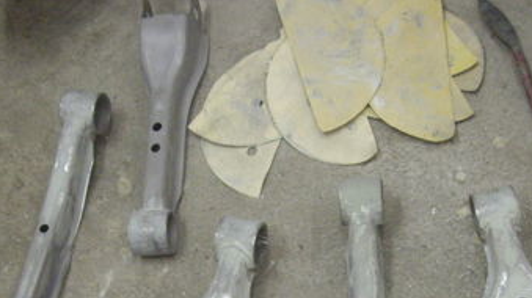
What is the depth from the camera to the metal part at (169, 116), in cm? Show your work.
Edge pixels: (174, 12), (160, 258)
Real size parallel to the image plane ≈ 20.9 cm
Size in the image = √((174 - 160)² + (258 - 12)²) = 246 px
Focal length ≈ 1100 px
Distance from the camera = focal length × real size / size in the image = 1100 × 20.9 / 246 = 93.5 cm
